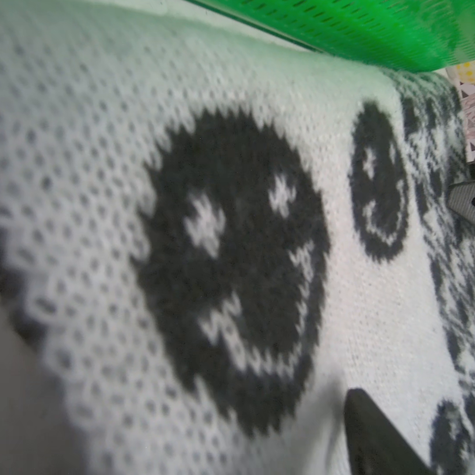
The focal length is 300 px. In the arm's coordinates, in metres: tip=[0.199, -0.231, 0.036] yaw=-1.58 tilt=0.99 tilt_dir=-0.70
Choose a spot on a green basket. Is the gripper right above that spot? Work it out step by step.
Green basket: at (398, 6)
Where the gripper would land: (232, 386)
Error right in the image ≈ 0.055 m
Error up in the image ≈ 0.141 m
Image right, in the arm's axes = (cos(yaw), sin(yaw)) = (cos(-1.58), sin(-1.58)) = (-0.009, -1.000)
Image up, in the arm's axes = (-sin(yaw), cos(yaw)) = (1.000, -0.009)
Move = error right × image right + error up × image up = 0.055 × (-0.009, -1.000) + 0.141 × (1.000, -0.009) = (0.141, -0.056) m
Goal = tip + move = (0.199, -0.231) + (0.141, -0.056) = (0.340, -0.287) m
Distance to move = √(0.141² + (-0.056)²) = 0.152 m
Lined up (within 0.02 m)? 0.152 ≥ 0.02, so no
